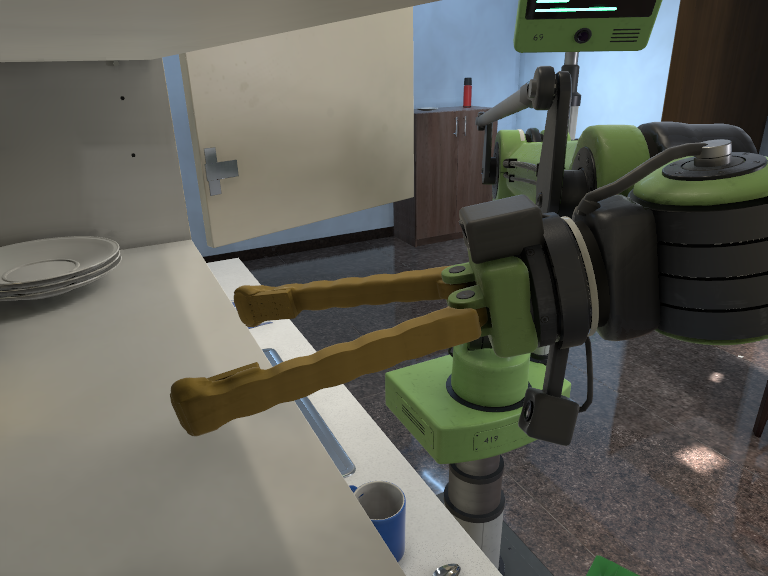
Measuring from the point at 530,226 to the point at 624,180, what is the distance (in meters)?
0.049

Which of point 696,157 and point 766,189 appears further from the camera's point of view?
point 696,157

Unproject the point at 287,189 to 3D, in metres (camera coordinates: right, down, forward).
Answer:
(-0.139, -0.142, 0.791)

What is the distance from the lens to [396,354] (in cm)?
25.5

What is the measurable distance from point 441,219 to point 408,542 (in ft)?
14.616

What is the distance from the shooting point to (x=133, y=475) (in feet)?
0.980

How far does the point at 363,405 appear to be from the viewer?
108.76 inches

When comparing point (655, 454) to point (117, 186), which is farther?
point (655, 454)

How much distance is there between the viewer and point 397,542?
77.9cm

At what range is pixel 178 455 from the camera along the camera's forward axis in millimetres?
313

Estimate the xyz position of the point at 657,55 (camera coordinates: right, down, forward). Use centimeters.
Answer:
(208.2, -177.0, 417.9)

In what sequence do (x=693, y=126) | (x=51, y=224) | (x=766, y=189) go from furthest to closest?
(x=51, y=224) > (x=693, y=126) > (x=766, y=189)

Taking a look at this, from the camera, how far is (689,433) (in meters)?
2.498

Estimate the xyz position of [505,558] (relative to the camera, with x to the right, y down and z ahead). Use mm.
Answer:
(355, 790, 1604)

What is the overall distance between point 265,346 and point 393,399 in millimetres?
362

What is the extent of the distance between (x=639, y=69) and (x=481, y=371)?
4088mm

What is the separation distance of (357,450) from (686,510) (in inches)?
65.64

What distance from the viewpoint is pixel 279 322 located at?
5.137 feet

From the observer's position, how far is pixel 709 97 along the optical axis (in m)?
4.481

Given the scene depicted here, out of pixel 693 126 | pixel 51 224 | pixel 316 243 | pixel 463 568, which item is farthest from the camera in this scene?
pixel 316 243

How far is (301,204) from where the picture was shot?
0.815m

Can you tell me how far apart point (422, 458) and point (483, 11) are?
4.398 m

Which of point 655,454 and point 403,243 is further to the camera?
point 403,243
